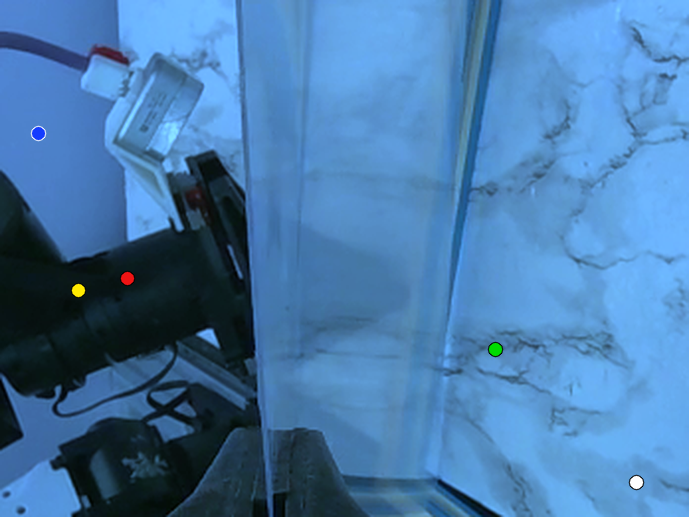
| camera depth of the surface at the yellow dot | 14.1 inches |
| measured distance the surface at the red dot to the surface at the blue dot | 17.3 inches |
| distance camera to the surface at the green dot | 15.9 inches |
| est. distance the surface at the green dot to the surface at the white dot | 3.8 inches |
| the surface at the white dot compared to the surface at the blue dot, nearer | The surface at the white dot |
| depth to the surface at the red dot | 14.7 inches |
